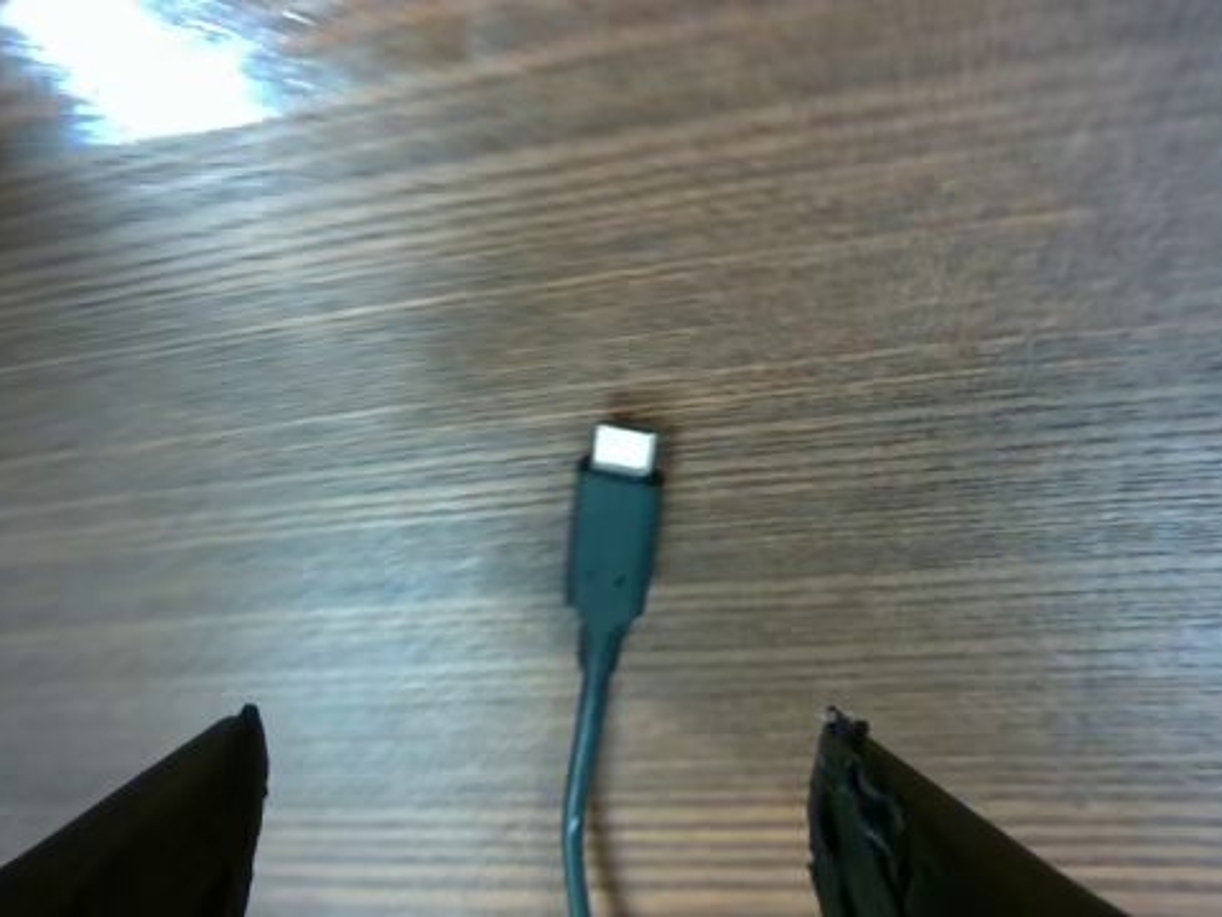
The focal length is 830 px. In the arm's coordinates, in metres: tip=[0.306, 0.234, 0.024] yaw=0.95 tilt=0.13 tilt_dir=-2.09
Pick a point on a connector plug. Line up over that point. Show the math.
Connector plug: pixel (617, 520)
Where the gripper would land: (567, 597)
Gap right in the picture ≈ 0.007 m
Gap up in the picture ≈ 0.015 m
Picture right, in the arm's axes = (cos(yaw), sin(yaw)) = (cos(0.95), sin(0.95)) = (0.582, 0.813)
Picture up, in the arm's axes = (-sin(yaw), cos(yaw)) = (-0.813, 0.582)
Move = gap right × picture right + gap up × picture up = 0.007 × (0.582, 0.813) + 0.015 × (-0.813, 0.582) = (-0.008, 0.014) m
Goal = tip + move = (0.306, 0.234) + (-0.008, 0.014) = (0.298, 0.248) m
Length of the move = √((-0.008)² + 0.014²) = 0.016 m
Lined up to begin with (within 0.02 m)? 0.016 < 0.02, so yes
